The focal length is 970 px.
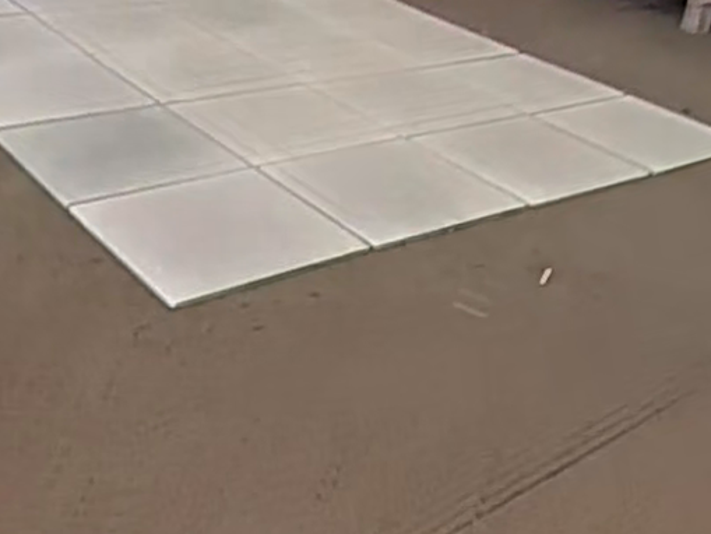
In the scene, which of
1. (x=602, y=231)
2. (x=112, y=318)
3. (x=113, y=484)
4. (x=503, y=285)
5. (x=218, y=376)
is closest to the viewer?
(x=113, y=484)

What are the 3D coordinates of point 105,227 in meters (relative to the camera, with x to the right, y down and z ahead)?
(-0.344, -0.055, 1.338)

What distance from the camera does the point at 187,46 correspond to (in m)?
2.058

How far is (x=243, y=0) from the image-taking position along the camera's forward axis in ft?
7.587

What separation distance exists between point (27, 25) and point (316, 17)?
0.642 metres

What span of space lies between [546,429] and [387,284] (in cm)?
31.0

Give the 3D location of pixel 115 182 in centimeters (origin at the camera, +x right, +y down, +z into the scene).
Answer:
(-36.1, -12.7, 146.2)

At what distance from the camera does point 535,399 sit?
1.067m

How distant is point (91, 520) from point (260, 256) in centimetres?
50.9

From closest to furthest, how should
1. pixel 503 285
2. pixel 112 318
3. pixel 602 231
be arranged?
1. pixel 112 318
2. pixel 503 285
3. pixel 602 231

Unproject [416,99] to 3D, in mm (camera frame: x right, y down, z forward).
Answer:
(120, -326, 1893)

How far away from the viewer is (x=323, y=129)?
66.94 inches

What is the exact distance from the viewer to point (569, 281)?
4.256 ft

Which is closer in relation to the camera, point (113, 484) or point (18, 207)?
point (113, 484)

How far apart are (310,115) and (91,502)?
1.019 m

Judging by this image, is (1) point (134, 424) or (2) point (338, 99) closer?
(1) point (134, 424)

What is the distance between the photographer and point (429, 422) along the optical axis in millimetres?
1000

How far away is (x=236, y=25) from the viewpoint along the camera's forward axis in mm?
2189

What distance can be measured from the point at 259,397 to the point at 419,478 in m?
0.188

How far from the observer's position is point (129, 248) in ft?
4.230

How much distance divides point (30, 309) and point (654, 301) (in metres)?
0.780

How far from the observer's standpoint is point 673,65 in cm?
251.9
